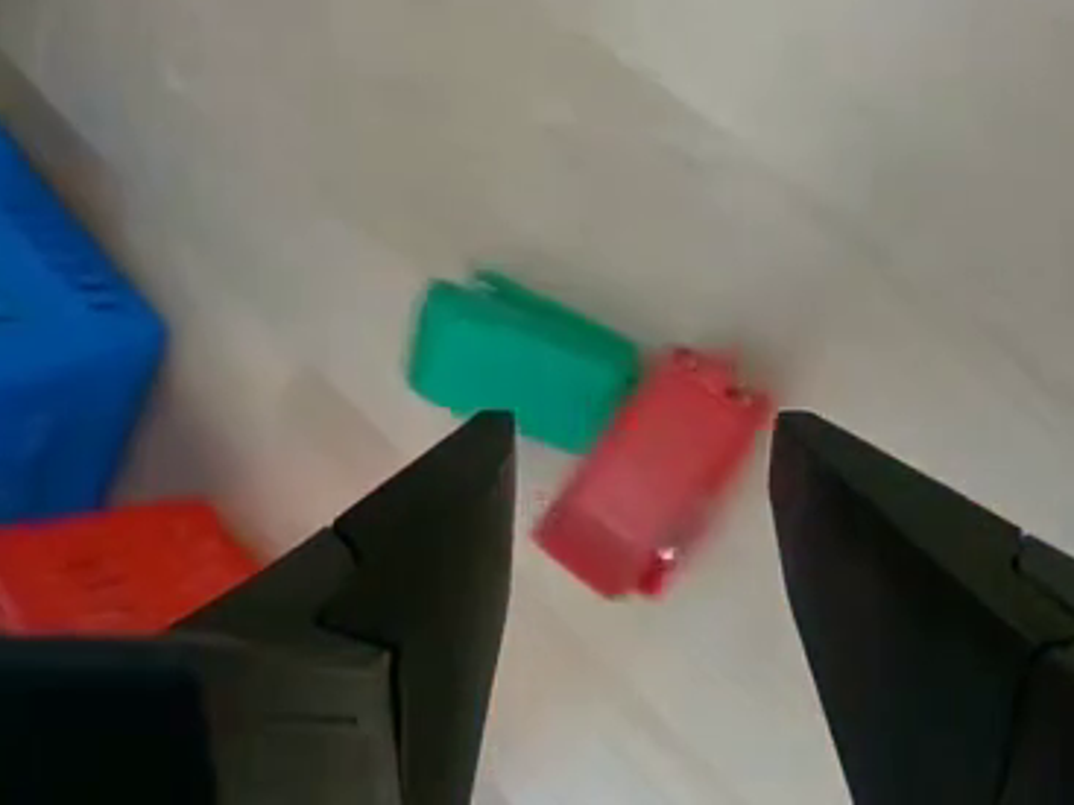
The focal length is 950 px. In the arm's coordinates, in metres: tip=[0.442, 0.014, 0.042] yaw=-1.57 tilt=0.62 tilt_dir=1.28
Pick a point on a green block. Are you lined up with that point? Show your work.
Green block: at (522, 355)
Spot straight below the gripper: (789, 365)
Gap right in the picture: about -0.037 m
Gap up in the picture: about 0.000 m
Picture right, in the arm's axes = (cos(yaw), sin(yaw)) = (cos(-1.57), sin(-1.57)) = (0.001, -1.000)
Picture up, in the arm's axes = (-sin(yaw), cos(yaw)) = (1.000, 0.001)
Move = gap right * picture right + gap up * picture up = -0.037 * (0.001, -1.000) + 0.000 * (1.000, 0.001) = (0.000, 0.037) m
Target = tip + move = (0.442, 0.014) + (0.000, 0.037) = (0.442, 0.051) m
Length of the move = sqrt(0.000^2 + 0.037^2) = 0.037 m
Lined up (within 0.02 m)? 0.037 >= 0.02, so no
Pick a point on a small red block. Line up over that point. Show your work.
Small red block: at (648, 472)
Spot straight below the gripper: (789, 365)
Gap right in the picture: about -0.011 m
Gap up in the picture: about -0.012 m
Picture right, in the arm's axes = (cos(yaw), sin(yaw)) = (cos(-1.57), sin(-1.57)) = (0.001, -1.000)
Picture up, in the arm's axes = (-sin(yaw), cos(yaw)) = (1.000, 0.001)
Move = gap right * picture right + gap up * picture up = -0.011 * (0.001, -1.000) + (-0.012) * (1.000, 0.001) = (-0.012, 0.011) m
Target = tip + move = (0.442, 0.014) + (-0.012, 0.011) = (0.430, 0.025) m
Length of the move = sqrt((-0.012)^2 + 0.011^2) = 0.016 m
Already lined up (within 0.02 m)? 0.016 < 0.02, so yes
